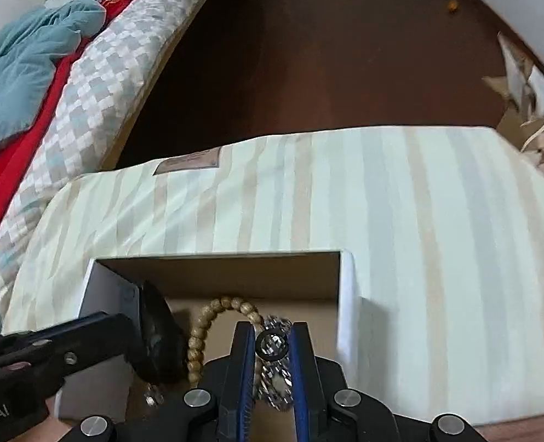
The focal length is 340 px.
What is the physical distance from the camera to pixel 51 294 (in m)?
0.307

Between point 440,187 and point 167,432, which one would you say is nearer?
point 167,432

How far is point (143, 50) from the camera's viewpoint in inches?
24.90

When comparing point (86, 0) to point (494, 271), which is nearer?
point (494, 271)

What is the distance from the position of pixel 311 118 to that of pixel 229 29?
93.0 cm

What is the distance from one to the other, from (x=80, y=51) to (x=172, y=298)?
730 millimetres

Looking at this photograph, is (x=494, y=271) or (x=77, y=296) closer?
(x=494, y=271)

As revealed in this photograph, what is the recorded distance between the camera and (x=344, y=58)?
44.20 inches

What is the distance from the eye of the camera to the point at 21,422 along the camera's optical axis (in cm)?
6.0

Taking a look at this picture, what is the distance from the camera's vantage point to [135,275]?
232 millimetres

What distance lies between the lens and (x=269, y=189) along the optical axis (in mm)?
288

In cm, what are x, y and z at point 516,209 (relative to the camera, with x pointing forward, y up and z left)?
(20.2, 1.2, -18.0)

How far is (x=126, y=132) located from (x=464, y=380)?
64.8cm

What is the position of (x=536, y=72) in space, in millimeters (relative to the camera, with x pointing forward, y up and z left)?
(528, 348, -585)

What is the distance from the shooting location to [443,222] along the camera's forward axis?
22.3 centimetres

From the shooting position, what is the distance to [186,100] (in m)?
1.273

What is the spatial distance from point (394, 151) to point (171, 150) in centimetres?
99.0
